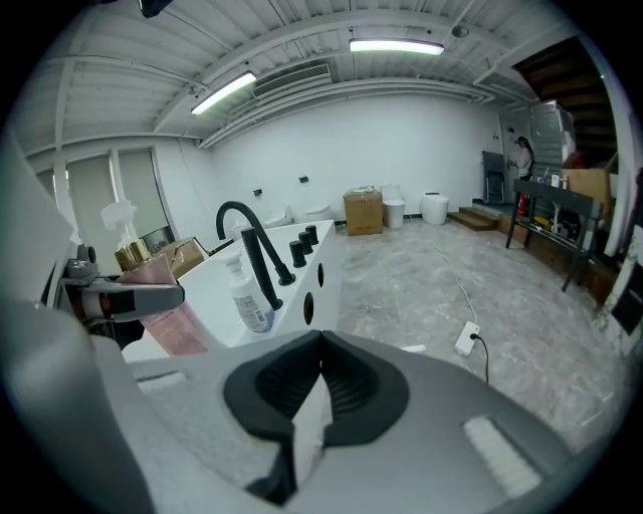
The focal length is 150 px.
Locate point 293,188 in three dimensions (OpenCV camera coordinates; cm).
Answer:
(-63.3, -149.5, 310.8)

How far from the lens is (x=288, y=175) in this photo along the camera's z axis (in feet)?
9.827

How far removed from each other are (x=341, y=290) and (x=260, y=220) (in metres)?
3.116

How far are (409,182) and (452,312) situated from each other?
2.759 m

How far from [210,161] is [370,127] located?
3.722 metres

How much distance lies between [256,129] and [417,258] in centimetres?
393.3

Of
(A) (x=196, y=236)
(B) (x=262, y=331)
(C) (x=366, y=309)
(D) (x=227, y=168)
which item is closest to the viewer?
(B) (x=262, y=331)

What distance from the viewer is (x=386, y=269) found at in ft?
4.721

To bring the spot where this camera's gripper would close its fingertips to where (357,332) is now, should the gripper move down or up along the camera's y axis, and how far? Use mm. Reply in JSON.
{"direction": "down", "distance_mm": 418}

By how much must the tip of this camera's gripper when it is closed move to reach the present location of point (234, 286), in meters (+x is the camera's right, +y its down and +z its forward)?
(-0.144, -0.002, 0.129)

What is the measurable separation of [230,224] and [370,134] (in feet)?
12.735

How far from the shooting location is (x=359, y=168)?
2.707 m

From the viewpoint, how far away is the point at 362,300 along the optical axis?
1.121 m

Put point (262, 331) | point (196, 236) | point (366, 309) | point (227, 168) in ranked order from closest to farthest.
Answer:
point (262, 331) < point (366, 309) < point (196, 236) < point (227, 168)

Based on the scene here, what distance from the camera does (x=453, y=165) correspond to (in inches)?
88.69

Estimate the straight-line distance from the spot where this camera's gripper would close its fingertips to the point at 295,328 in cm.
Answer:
31.8

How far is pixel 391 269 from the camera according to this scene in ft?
4.668

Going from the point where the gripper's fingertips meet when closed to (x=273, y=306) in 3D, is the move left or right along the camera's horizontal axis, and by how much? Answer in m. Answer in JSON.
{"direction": "left", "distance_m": 0.114}

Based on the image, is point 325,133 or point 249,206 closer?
point 325,133

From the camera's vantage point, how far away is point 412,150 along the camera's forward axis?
233.8cm

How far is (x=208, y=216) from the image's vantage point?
2.987m

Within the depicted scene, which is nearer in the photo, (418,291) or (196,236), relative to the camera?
(418,291)

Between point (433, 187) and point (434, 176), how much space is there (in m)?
0.228

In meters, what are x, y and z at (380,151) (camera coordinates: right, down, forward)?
(1.103, -2.042, 2.481)

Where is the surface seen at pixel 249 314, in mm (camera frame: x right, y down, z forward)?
(-136, 107, 256)

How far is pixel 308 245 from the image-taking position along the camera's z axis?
0.622 meters

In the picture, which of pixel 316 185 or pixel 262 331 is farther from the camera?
pixel 316 185
